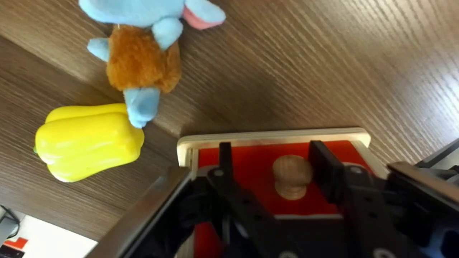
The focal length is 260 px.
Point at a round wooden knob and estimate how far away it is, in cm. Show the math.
Position in the image: (292, 176)
Opposite edges: (292, 154), (292, 200)
Size in pixels = 200 - 154 = 46 px
Actual size ~ 2.8 cm
Distance = focal length * actual size / size in pixels = 260 * 2.8 / 46 = 15.8 cm
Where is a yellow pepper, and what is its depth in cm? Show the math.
Position in the image: (90, 141)
Opposite edges: (76, 106), (99, 171)
Size in pixels = sqrt((99 - 76)**2 + (171 - 106)**2) = 69 px
Actual size ~ 4.6 cm
Distance = focal length * actual size / size in pixels = 260 * 4.6 / 69 = 17.3 cm
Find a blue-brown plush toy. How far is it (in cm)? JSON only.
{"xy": [139, 61], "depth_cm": 13.8}
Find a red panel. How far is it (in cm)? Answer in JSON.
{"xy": [255, 161], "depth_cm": 18.4}
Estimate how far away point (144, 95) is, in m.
0.144
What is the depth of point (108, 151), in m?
0.165
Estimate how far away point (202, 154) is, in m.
0.192
